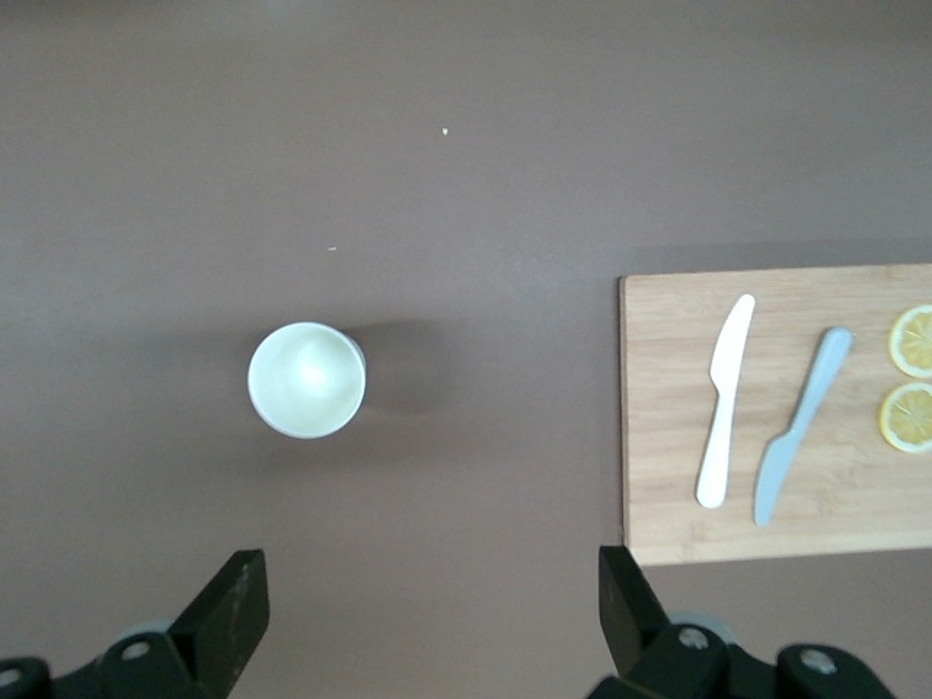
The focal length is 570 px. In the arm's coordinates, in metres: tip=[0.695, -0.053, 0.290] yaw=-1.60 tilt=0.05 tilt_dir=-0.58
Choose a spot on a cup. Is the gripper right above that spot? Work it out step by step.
Cup: at (306, 382)
Going straight down, the gripper lands at: (442, 400)
Offset right in the image ≈ -0.106 m
Offset up in the image ≈ 0.018 m
Image right, in the arm's axes = (cos(yaw), sin(yaw)) = (cos(-1.60), sin(-1.60)) = (-0.029, -1.000)
Image up, in the arm's axes = (-sin(yaw), cos(yaw)) = (1.000, -0.029)
Move = offset right × image right + offset up × image up = -0.106 × (-0.029, -1.000) + 0.018 × (1.000, -0.029) = (0.021, 0.105) m
Goal = tip + move = (0.695, -0.053) + (0.021, 0.105) = (0.716, 0.052) m
Distance to move = √(0.021² + 0.105²) = 0.107 m
Lined up (within 0.02 m)? 0.107 ≥ 0.02, so no
